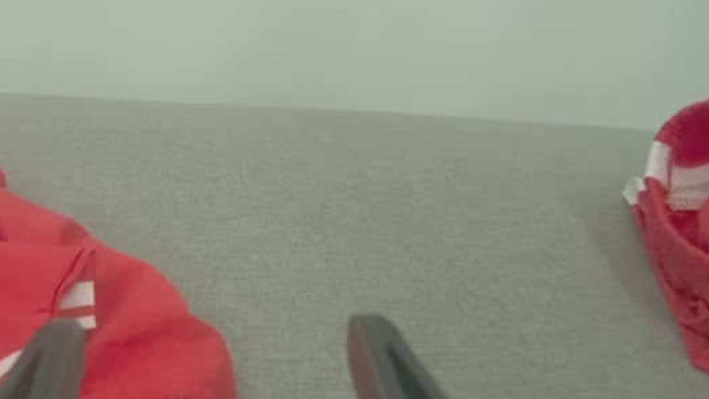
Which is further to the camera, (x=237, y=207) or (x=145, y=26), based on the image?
(x=145, y=26)

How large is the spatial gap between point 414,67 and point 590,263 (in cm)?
37.7

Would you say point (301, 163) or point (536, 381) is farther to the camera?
point (301, 163)

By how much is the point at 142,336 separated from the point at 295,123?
9.66 inches

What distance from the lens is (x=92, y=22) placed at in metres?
0.59

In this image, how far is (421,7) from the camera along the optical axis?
2.126 ft

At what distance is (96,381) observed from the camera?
0.19m

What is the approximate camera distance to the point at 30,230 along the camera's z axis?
0.23m

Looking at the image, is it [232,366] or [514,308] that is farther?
[514,308]

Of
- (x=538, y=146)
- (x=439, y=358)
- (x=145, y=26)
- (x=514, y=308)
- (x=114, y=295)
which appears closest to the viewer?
(x=114, y=295)

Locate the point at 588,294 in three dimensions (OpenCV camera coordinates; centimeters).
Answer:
(10.2, 4.3, 31.5)

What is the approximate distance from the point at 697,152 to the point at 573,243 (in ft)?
0.21

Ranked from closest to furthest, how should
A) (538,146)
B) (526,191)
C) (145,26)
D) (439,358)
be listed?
(439,358), (526,191), (538,146), (145,26)

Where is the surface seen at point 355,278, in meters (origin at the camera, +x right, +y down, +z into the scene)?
(0.001, 0.034, 0.292)

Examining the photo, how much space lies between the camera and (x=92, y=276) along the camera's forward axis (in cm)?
20.9

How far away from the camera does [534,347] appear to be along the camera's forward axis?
0.908ft

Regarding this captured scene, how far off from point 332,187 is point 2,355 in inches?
8.45

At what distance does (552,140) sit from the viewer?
47.4 centimetres

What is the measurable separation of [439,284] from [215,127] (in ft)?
0.58

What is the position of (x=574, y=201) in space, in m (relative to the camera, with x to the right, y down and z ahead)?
(0.116, 0.003, 0.389)

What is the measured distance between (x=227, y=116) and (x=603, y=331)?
246 millimetres

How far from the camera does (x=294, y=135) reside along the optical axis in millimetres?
409

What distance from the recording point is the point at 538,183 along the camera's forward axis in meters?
0.41
